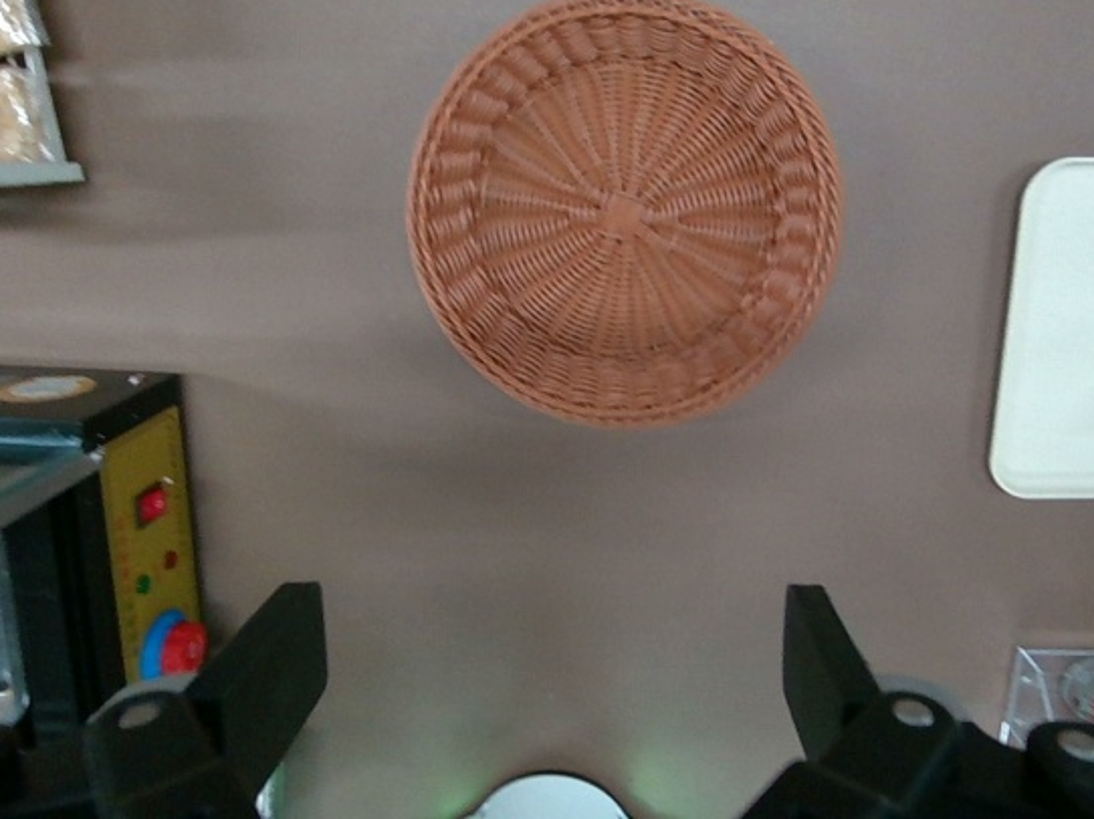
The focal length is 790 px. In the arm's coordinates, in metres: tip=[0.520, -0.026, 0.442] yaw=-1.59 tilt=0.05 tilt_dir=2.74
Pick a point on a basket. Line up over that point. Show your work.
Basket: at (624, 202)
Spot straight below the gripper: (609, 294)
Gap right in the image ≈ 0.012 m
Gap up in the image ≈ 0.067 m
Image right, in the arm's axes = (cos(yaw), sin(yaw)) = (cos(-1.59), sin(-1.59)) = (-0.019, -1.000)
Image up, in the arm's axes = (-sin(yaw), cos(yaw)) = (1.000, -0.019)
Move = gap right * image right + gap up * image up = 0.012 * (-0.019, -1.000) + 0.067 * (1.000, -0.019) = (0.067, -0.013) m
Target = tip + move = (0.520, -0.026) + (0.067, -0.013) = (0.587, -0.039) m
Length of the move = sqrt(0.067^2 + (-0.013)^2) = 0.068 m
Already lined up (within 0.02 m)? 0.068 >= 0.02, so no
